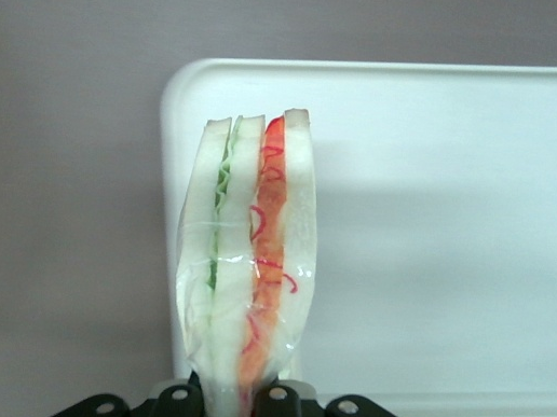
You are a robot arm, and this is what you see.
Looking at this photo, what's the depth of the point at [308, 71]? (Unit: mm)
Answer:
273
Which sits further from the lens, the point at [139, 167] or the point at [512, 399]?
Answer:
point at [512, 399]
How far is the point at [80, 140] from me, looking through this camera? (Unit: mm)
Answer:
278
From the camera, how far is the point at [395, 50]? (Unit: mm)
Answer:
274
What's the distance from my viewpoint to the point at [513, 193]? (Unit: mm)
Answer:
296
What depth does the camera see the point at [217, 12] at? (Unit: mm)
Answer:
265
